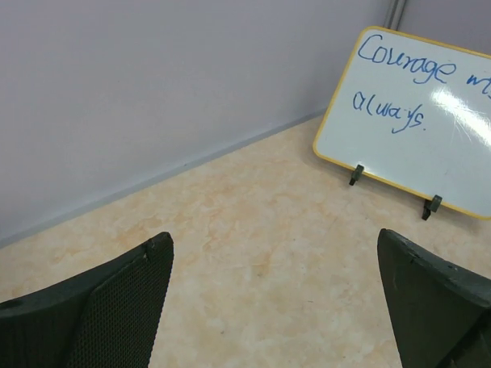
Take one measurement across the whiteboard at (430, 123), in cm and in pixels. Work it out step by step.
Real size ≈ 27.6 cm
Opposite edges: (405, 190), (460, 48)
Size in the image = sqrt((460 - 405)^2 + (190 - 48)^2) = 152 px
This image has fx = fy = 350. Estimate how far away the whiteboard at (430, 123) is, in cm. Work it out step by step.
Depth = focal length * real size / size in the image = 350 * 27.6 / 152 = 63.6 cm
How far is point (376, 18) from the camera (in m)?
0.820
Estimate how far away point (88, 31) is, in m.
0.454
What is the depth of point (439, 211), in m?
0.644
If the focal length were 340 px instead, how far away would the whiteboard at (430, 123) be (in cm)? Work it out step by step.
Depth = focal length * real size / size in the image = 340 * 27.6 / 152 = 61.7 cm
